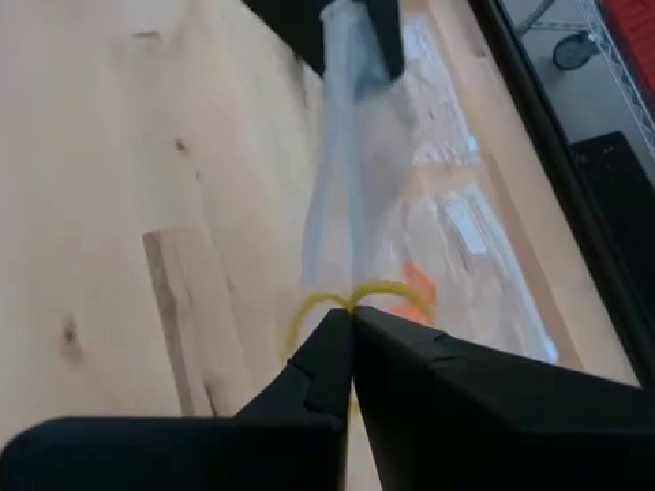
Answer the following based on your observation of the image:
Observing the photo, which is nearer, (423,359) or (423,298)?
(423,359)

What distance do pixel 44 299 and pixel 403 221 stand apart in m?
0.25

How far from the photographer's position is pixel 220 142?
314 millimetres

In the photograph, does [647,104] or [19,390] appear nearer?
[19,390]

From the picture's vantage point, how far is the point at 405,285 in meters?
0.33

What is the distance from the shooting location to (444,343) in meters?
0.07

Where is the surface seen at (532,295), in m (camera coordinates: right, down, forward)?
(0.168, 0.041, 0.369)

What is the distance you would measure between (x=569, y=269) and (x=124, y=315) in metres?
0.36

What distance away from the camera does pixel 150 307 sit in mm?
264

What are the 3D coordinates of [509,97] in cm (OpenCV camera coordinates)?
(17.6, -14.4, 43.6)

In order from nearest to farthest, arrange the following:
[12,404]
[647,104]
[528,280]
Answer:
1. [12,404]
2. [528,280]
3. [647,104]

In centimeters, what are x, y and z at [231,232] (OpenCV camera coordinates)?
(-6.6, -0.9, 29.6)

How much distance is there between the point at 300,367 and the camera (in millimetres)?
72

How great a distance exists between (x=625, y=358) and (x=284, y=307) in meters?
0.30

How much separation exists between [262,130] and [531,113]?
262mm

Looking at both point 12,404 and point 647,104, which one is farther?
point 647,104

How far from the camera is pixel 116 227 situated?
0.27m

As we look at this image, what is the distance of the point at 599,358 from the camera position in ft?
1.23

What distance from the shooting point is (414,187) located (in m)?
0.36

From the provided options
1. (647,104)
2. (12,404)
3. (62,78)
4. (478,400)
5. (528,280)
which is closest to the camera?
(478,400)

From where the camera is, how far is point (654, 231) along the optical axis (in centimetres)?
68.1

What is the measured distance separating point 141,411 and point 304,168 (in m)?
0.20

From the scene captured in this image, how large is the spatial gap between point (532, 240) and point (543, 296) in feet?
0.16
